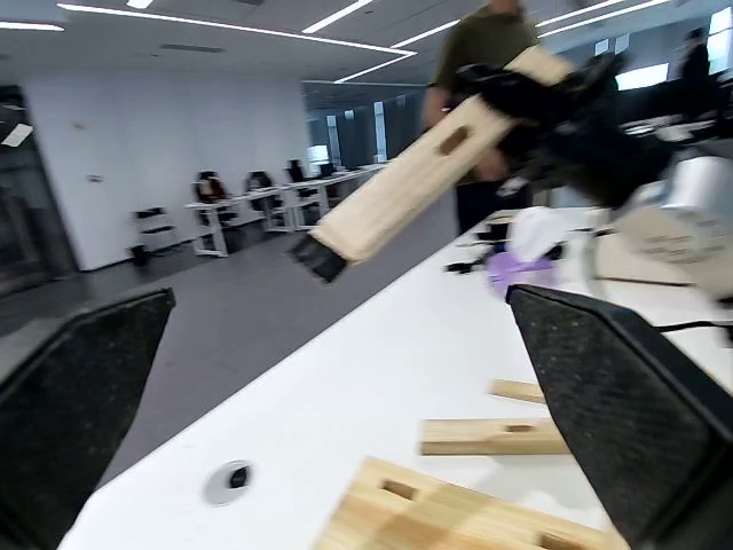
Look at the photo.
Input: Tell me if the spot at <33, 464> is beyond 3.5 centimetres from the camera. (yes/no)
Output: Yes.
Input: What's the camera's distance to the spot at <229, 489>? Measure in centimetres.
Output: 42.3 centimetres.
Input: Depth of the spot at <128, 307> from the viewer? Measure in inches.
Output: 3.0 inches.
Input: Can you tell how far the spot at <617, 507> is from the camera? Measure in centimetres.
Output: 6.1 centimetres.
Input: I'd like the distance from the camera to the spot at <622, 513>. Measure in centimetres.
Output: 6.0 centimetres.
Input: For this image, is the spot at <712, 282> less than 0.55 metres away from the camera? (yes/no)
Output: Yes.
